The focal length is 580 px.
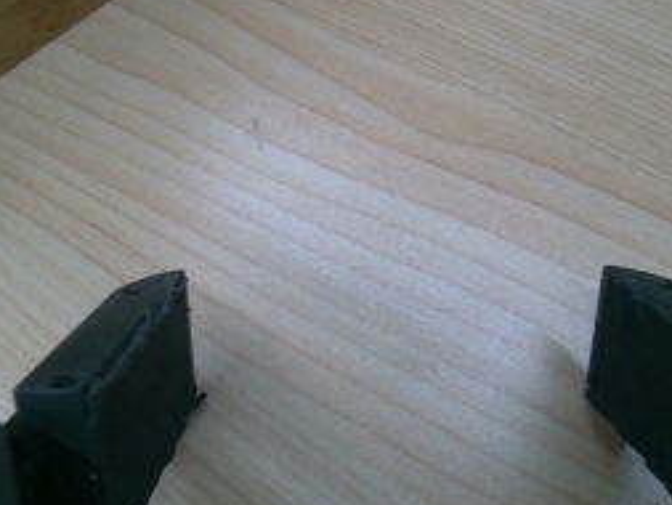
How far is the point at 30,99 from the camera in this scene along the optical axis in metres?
0.140

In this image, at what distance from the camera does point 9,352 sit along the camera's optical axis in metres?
0.107

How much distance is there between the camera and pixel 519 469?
0.310 ft

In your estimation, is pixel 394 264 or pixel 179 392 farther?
pixel 394 264

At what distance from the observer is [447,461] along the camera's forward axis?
95mm

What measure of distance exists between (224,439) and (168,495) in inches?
0.48

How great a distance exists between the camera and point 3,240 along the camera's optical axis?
0.393 ft

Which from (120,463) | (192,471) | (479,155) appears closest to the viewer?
(120,463)

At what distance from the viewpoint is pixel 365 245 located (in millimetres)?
118

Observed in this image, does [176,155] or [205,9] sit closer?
[176,155]

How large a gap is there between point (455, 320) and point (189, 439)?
5.2cm

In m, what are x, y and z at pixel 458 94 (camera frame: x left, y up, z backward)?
(-0.029, 0.038, -0.139)

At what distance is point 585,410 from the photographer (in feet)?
0.326

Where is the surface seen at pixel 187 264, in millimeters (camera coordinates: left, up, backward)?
(30, -2, -116)

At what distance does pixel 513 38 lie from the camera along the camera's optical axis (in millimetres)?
150

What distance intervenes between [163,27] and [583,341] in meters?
0.128

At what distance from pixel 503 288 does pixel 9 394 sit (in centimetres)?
9.3

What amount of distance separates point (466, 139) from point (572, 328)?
0.049 metres

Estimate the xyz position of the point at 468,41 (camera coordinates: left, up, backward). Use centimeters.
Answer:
(-3.4, 5.5, -14.9)

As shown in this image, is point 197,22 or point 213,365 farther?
point 197,22

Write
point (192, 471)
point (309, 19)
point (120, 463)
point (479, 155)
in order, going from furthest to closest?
point (309, 19) > point (479, 155) > point (192, 471) > point (120, 463)

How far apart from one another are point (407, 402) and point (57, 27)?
0.129 m

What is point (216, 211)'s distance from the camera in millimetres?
123
